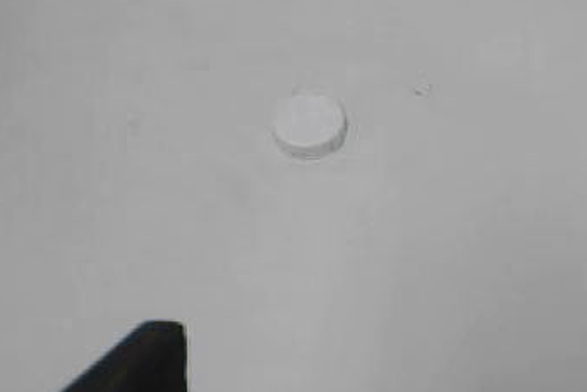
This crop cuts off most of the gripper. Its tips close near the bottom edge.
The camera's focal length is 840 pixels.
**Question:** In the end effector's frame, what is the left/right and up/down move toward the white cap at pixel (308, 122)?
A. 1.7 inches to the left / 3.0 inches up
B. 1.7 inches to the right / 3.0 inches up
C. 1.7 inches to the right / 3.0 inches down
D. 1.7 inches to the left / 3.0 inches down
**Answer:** D. 1.7 inches to the left / 3.0 inches down

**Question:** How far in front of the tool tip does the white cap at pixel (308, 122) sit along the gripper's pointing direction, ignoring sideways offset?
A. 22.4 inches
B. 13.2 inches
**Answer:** B. 13.2 inches

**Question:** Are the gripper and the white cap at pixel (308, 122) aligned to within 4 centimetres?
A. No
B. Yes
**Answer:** A. No

